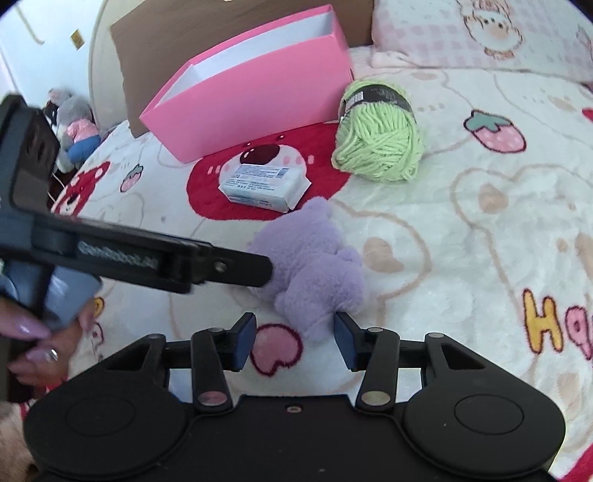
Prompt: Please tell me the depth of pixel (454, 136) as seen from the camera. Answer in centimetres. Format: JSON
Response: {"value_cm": 22.5}

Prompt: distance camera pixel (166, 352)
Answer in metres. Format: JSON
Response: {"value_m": 0.084}

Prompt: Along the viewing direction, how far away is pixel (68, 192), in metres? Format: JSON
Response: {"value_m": 0.575}

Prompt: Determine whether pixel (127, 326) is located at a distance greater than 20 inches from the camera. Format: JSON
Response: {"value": false}

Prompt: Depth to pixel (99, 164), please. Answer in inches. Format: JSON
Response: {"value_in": 22.7}

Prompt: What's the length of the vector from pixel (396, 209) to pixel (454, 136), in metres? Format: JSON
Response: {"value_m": 0.118}

